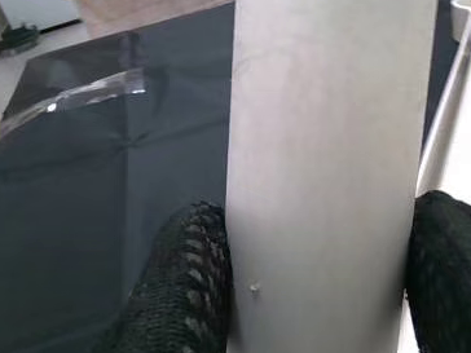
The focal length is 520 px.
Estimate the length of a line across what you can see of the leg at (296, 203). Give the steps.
True size ≈ 3.0 cm
Edges: (226, 199), (411, 210)
Size in pixels = √((411 − 226)² + (210 − 199)²) = 185 px
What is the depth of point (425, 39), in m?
0.080
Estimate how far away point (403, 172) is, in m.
0.082
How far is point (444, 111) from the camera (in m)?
0.389
